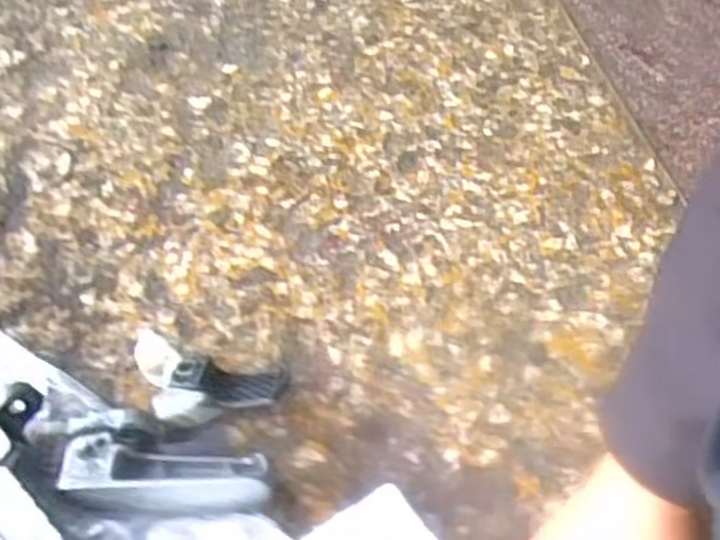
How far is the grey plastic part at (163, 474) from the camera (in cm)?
48.9
